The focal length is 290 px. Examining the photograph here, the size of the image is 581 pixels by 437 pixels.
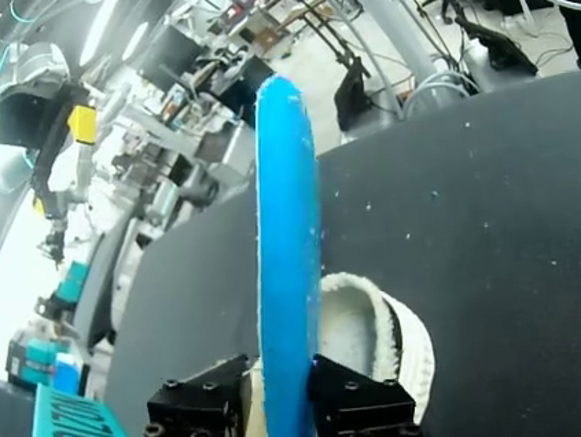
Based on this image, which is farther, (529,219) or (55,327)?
(55,327)

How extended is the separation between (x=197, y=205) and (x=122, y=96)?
1.122 meters

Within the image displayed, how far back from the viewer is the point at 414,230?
17.8 centimetres

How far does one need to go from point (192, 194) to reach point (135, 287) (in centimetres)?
177.2

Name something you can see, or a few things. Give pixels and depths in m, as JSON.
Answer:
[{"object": "insole", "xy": [286, 220], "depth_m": 0.082}]

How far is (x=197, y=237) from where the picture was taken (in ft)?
1.401

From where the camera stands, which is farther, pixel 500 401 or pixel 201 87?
pixel 201 87

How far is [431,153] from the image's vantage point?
0.197m

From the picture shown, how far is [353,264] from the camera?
0.652 feet

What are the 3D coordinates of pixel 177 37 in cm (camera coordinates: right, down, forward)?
(-76.7, -131.1, 166.1)

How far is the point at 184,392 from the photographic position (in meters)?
0.068

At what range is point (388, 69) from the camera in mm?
1565

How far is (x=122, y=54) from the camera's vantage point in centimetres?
427.2

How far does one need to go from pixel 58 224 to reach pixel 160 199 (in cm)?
193.0

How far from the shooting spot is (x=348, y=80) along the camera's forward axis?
0.932 meters

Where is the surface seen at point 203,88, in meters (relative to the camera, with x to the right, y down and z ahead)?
(-0.622, -0.977, 1.936)

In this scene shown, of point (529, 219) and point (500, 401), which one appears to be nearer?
point (500, 401)

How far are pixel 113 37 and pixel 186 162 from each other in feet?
12.181
